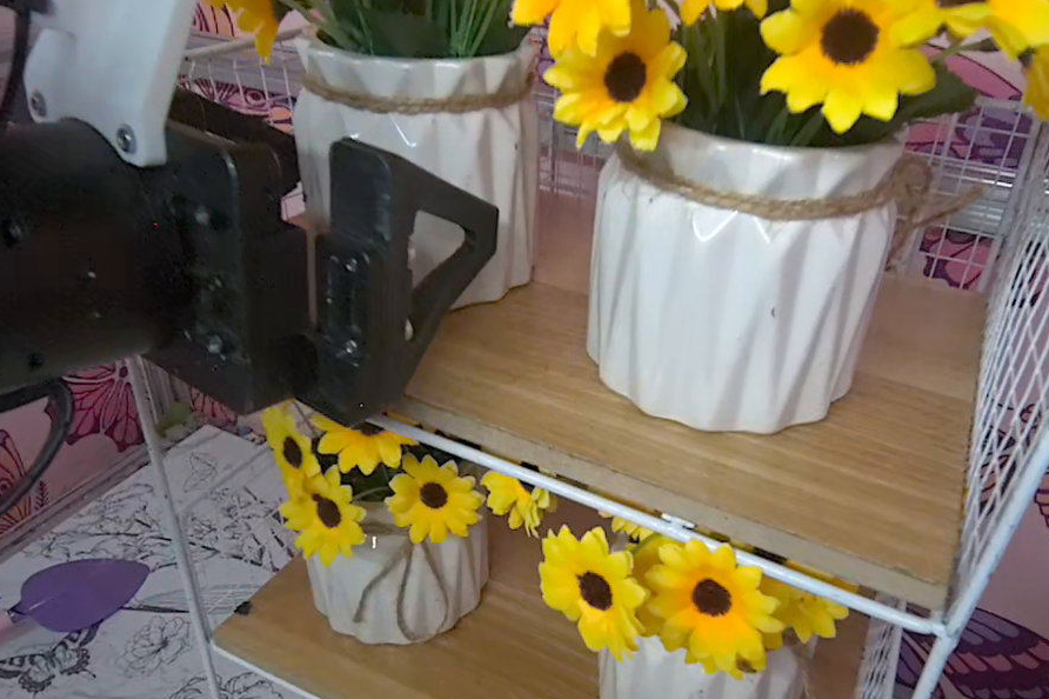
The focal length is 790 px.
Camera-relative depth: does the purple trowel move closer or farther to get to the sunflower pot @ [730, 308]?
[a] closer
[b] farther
a
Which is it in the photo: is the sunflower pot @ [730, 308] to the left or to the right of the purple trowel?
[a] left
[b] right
b
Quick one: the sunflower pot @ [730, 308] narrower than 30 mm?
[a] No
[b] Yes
a
